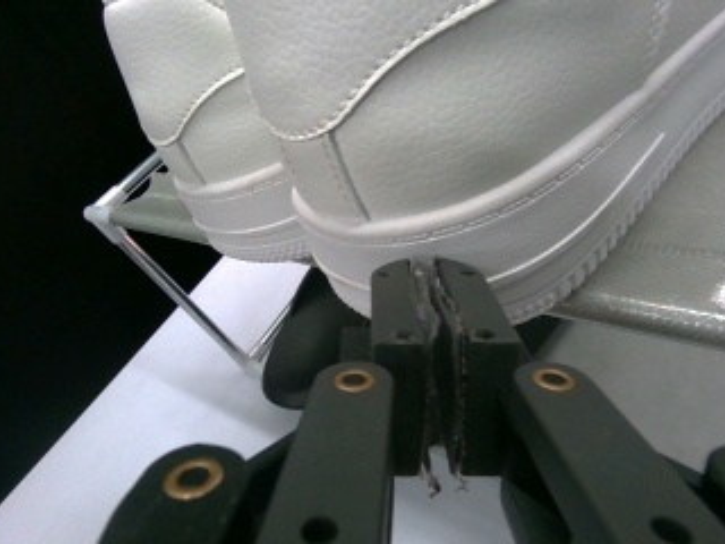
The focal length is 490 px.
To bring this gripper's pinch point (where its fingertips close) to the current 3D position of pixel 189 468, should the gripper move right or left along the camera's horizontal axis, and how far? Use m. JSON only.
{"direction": "left", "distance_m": 0.033}

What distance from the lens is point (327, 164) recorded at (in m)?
0.097

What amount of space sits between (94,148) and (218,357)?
2.706 feet

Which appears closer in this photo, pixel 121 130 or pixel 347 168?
pixel 347 168

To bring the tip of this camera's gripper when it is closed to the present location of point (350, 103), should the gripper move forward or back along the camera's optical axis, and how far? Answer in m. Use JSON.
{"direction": "back", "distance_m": 0.024}

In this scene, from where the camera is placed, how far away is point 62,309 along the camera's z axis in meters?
1.095

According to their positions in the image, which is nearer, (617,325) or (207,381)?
(617,325)

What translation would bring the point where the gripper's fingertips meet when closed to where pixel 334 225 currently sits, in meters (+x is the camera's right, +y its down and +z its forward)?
(-0.020, -0.017, 0.006)

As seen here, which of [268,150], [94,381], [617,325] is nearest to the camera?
[617,325]

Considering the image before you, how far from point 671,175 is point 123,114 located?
1.184 metres

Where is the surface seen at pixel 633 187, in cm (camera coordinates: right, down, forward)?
(6.2, -1.9, 11.0)

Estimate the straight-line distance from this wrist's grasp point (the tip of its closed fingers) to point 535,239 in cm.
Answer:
2.9

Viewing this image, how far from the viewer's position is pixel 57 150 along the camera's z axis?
1.029m

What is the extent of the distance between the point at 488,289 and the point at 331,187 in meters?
0.038

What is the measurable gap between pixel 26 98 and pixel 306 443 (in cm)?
116.8

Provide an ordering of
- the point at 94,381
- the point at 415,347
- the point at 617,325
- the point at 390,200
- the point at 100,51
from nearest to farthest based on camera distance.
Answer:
the point at 415,347 → the point at 390,200 → the point at 617,325 → the point at 100,51 → the point at 94,381

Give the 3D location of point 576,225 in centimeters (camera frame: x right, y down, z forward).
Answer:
(4.5, -1.0, 10.2)

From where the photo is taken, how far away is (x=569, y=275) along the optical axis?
11.2 cm

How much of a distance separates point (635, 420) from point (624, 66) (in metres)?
0.229

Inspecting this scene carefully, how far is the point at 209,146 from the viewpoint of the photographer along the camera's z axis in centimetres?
16.0

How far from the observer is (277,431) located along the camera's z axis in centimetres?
38.1

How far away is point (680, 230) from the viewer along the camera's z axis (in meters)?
0.129

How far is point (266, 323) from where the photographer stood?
47.6 cm

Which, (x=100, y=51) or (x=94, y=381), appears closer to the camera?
(x=100, y=51)

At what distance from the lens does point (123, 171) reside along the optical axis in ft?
3.693

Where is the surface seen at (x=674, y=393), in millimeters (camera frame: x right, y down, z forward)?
(178, 69, 274)

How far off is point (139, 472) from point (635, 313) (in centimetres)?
42.0
